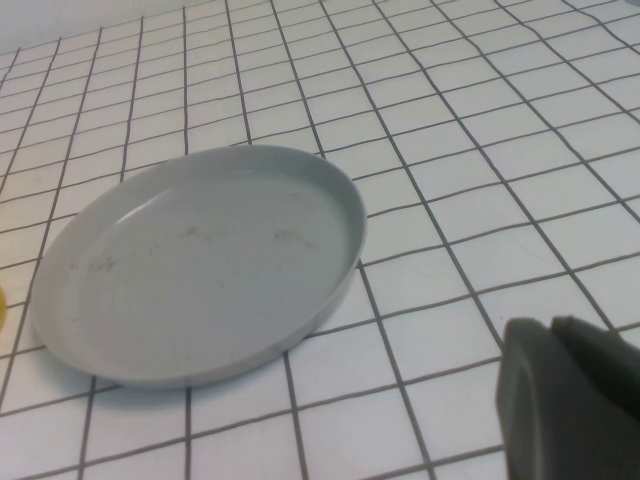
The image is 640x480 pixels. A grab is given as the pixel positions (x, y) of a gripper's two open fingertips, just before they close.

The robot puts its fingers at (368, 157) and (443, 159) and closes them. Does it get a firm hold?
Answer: No

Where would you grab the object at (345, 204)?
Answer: [[322, 277], [369, 294]]

